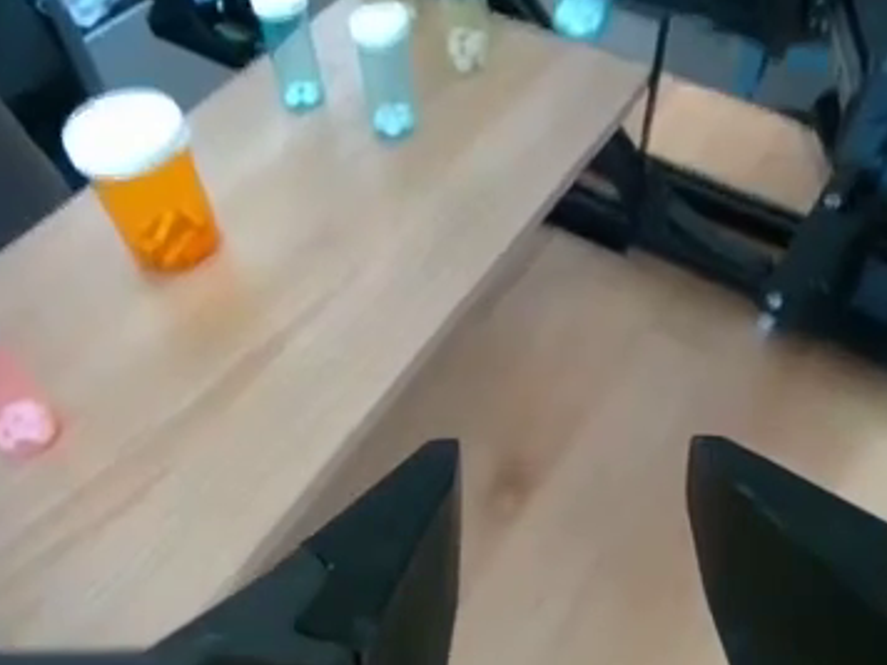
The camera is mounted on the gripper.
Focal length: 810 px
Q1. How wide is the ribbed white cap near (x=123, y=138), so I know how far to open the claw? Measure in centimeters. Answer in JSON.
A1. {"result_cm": 4.7}

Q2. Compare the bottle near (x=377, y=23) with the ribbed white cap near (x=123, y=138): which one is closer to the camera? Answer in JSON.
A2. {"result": "ribbed white cap"}

